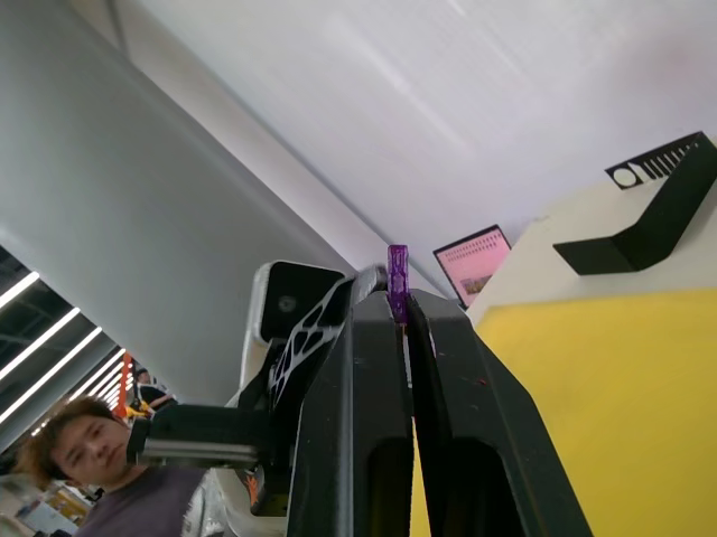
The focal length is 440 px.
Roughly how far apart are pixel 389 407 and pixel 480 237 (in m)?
1.03

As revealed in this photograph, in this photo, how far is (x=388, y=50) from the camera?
2.910ft

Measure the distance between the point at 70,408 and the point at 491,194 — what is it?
1063 millimetres

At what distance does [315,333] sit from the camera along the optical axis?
0.412ft

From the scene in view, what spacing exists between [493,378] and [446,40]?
2.802 ft

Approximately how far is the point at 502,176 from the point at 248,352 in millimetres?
848

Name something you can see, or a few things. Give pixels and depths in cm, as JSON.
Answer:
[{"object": "purple fuse", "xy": [397, 271], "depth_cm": 9.9}]

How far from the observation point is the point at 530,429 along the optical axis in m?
0.06

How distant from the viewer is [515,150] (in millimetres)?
865

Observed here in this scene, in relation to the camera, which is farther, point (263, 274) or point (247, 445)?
point (263, 274)

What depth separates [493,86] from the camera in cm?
79.8

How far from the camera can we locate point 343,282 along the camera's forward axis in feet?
0.42

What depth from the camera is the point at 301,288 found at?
20.8 cm

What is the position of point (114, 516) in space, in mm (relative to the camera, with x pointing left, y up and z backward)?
(503, -509, -921)

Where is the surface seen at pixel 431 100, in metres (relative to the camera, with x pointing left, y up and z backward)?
(-0.153, 0.352, -0.910)

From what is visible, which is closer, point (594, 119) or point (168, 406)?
point (168, 406)

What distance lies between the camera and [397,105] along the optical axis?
0.98 metres

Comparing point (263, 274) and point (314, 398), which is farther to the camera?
point (263, 274)
